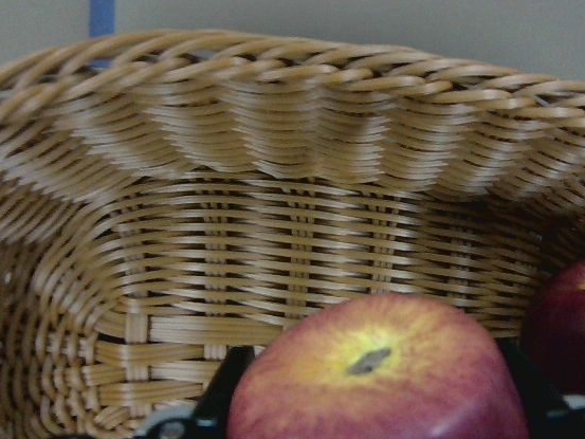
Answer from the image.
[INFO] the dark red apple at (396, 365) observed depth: 13 centimetres.
